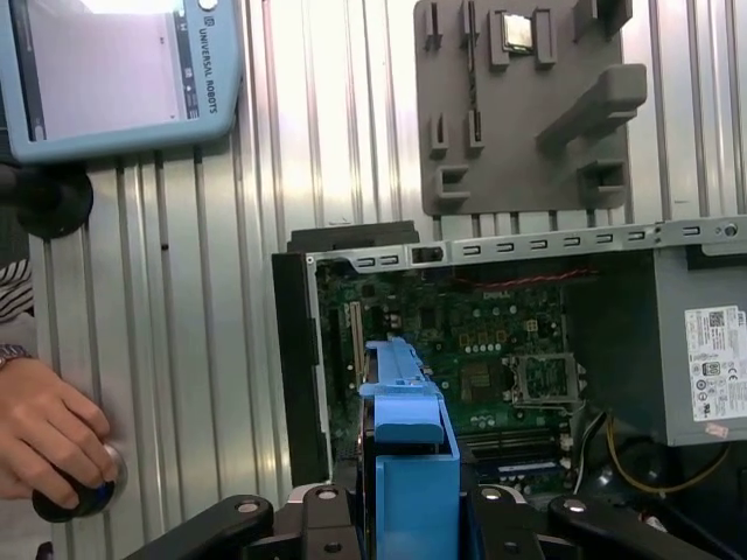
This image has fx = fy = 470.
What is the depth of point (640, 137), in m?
0.476
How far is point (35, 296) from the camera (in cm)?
47.2
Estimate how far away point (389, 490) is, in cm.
12.1
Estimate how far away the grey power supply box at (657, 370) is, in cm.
33.6
